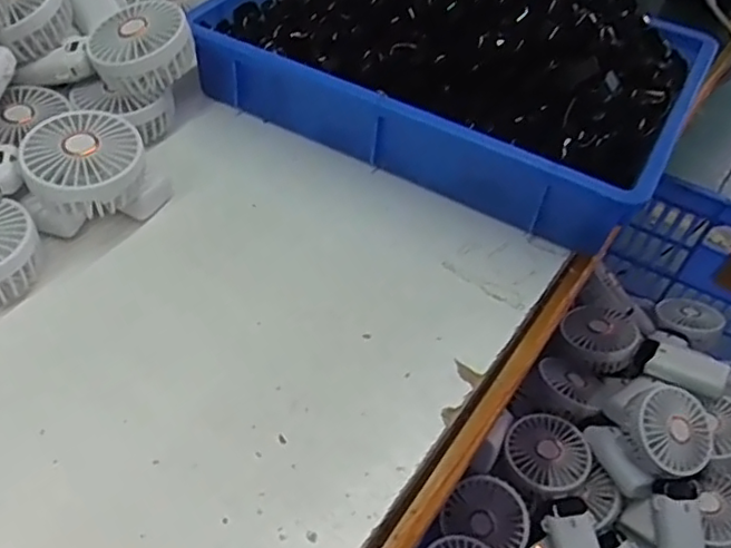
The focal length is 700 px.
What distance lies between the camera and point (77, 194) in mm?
493

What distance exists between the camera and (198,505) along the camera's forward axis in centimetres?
41.2

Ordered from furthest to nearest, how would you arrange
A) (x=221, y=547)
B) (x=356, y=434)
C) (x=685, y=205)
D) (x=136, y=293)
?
(x=685, y=205) → (x=136, y=293) → (x=356, y=434) → (x=221, y=547)

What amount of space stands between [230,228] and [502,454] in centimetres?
40.4

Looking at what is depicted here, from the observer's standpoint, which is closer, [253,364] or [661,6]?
[253,364]

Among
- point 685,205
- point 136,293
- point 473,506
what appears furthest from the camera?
point 685,205

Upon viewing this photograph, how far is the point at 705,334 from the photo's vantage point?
1011mm

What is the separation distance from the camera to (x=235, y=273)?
555mm

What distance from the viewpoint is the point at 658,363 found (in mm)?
850

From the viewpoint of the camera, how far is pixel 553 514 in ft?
2.412

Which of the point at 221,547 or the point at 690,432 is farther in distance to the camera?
the point at 690,432

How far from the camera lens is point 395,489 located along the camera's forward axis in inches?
16.96

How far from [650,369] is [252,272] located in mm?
533

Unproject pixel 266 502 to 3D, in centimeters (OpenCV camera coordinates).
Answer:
(-5.9, 13.6, 41.9)

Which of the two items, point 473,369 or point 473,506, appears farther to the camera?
point 473,506

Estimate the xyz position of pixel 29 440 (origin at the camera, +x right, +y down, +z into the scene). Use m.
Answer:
(-0.209, 0.104, 0.429)

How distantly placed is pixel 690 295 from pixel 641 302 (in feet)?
0.220

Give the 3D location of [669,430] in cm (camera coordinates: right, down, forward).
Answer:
(30.7, 15.8, 73.9)

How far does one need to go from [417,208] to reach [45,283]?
299 mm

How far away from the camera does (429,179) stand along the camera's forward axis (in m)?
0.606

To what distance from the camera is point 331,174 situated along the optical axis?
0.611 m

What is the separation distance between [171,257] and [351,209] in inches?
6.03

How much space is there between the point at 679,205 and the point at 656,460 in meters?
0.418
